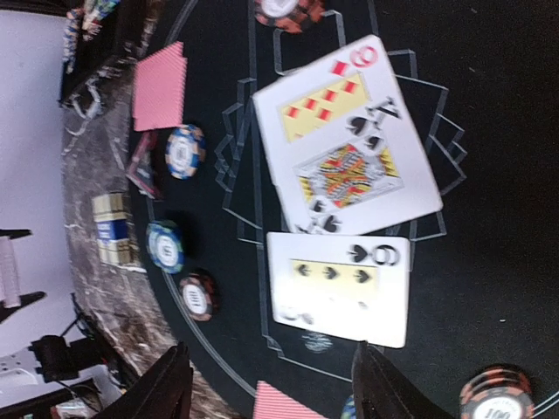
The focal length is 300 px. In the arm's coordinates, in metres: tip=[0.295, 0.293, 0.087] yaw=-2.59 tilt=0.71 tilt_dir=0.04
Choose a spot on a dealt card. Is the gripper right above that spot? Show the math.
Dealt card: at (338, 285)
Going straight down, the gripper lands at: (360, 289)
Gap right in the image ≈ -0.014 m
Gap up in the image ≈ -0.001 m
Image right, in the arm's axes = (cos(yaw), sin(yaw)) = (cos(-2.59), sin(-2.59)) = (-0.852, -0.524)
Image up, in the arm's axes = (-sin(yaw), cos(yaw)) = (0.524, -0.852)
Move = gap right × image right + gap up × image up = -0.014 × (-0.852, -0.524) + (-0.001) × (0.524, -0.852) = (0.011, 0.008) m
New position = tip + move = (0.295, 0.293) + (0.011, 0.008) = (0.306, 0.301) m
Length of the move = √(0.011² + 0.008²) = 0.014 m
Lined up (within 0.02 m)? 0.014 < 0.02, so yes
